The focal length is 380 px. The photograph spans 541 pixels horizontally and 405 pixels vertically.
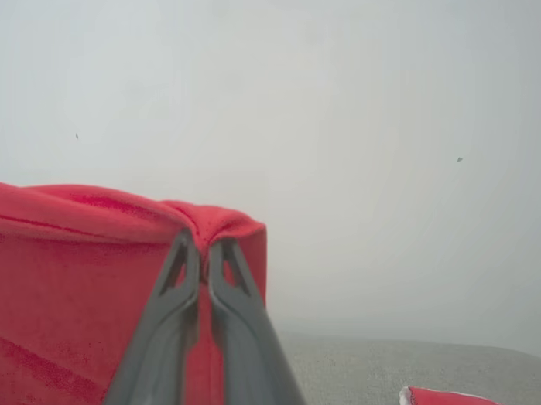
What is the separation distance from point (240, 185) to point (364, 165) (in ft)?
0.61

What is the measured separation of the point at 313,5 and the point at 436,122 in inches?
9.08

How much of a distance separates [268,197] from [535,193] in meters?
0.36

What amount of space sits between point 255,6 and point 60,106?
1.138ft

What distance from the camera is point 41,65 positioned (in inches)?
23.09

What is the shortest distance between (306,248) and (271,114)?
21.3 centimetres

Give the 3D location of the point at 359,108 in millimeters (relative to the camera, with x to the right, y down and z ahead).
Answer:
(121, -131, 562)

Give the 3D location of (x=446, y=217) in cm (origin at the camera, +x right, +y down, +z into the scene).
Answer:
(25.0, 2.3, 58.1)

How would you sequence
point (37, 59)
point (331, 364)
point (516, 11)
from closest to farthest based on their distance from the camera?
point (331, 364), point (516, 11), point (37, 59)

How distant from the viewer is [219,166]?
597 mm

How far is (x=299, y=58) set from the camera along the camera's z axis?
55.5cm

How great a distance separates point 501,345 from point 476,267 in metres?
0.14

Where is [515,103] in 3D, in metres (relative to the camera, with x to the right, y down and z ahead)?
(0.316, -0.129, 0.543)

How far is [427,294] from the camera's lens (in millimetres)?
608

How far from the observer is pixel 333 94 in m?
0.56

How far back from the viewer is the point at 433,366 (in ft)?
1.40

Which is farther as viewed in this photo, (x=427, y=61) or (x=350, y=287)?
(x=350, y=287)

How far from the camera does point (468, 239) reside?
0.58 m

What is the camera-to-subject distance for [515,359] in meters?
0.46

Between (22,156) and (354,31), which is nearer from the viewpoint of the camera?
(354,31)

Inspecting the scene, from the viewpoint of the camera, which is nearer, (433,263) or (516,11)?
(516,11)

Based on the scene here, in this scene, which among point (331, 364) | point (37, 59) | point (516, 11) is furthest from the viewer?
point (37, 59)

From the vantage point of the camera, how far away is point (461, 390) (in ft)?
1.27
